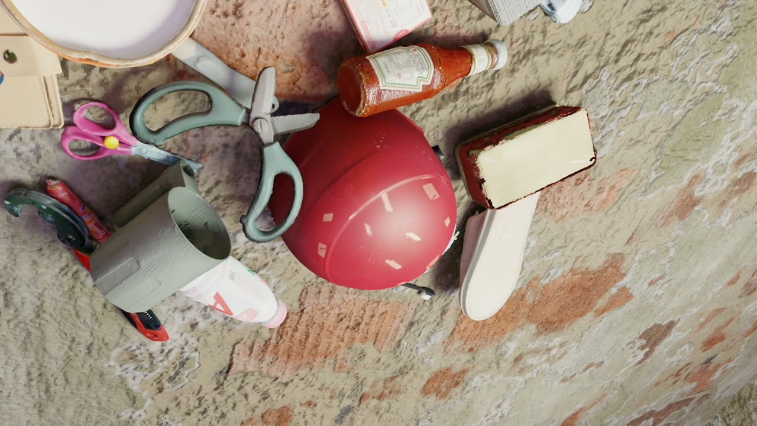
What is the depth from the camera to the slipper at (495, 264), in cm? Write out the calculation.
Opposite edges: (539, 192), (469, 317)
Real span across the line of sight ≈ 21.8 cm
Span in the image = √((539 - 469)² + (317 - 192)²) = 143 px
Focal length ≈ 540 px
Distance from the camera = focal length · real span / span in the image = 540 · 21.8 / 143 = 82.3 cm
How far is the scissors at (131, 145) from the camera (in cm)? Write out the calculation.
Opposite edges: (62, 148), (202, 165)
Real span across the line of sight ≈ 13.8 cm
Span in the image = √((202 - 62)² + (165 - 148)²) = 141 px
Distance from the camera = focal length · real span / span in the image = 540 · 13.8 / 141 = 52.9 cm
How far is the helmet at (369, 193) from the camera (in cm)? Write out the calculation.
Opposite edges: (338, 98), (338, 284)
Real span across the line of sight ≈ 20.7 cm
Span in the image = 284 - 98 = 186 px
Distance from the camera = focal length · real span / span in the image = 540 · 20.7 / 186 = 60.1 cm
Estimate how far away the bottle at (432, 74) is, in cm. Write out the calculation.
Opposite edges: (337, 92), (507, 52)
Real span across the line of sight ≈ 18.5 cm
Span in the image = √((507 - 337)² + (92 - 52)²) = 175 px
Distance from the camera = focal length · real span / span in the image = 540 · 18.5 / 175 = 57.1 cm
